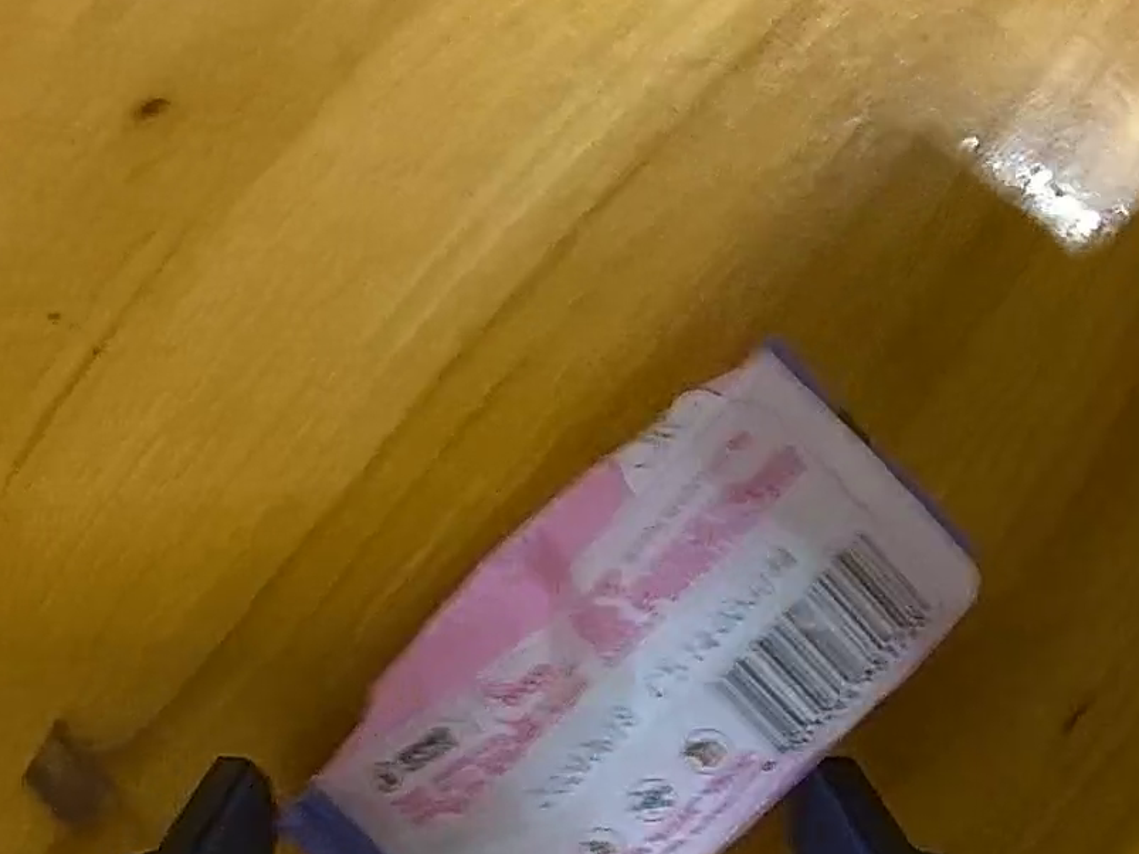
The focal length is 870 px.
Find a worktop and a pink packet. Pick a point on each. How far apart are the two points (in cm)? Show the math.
Worktop: at (311, 236), depth ≈ 12.1 cm
Pink packet: at (637, 675), depth ≈ 10.2 cm
Gap across the image ≈ 7.6 cm
Depth gap = 12.1 − 10.2 = 1.9 cm
Straight-line distance = √(gap across the image² + depth gap²) = √(7.6² + 1.9²) = 7.8 cm
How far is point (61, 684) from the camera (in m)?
0.129
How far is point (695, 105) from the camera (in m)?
0.114
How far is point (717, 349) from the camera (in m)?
0.116
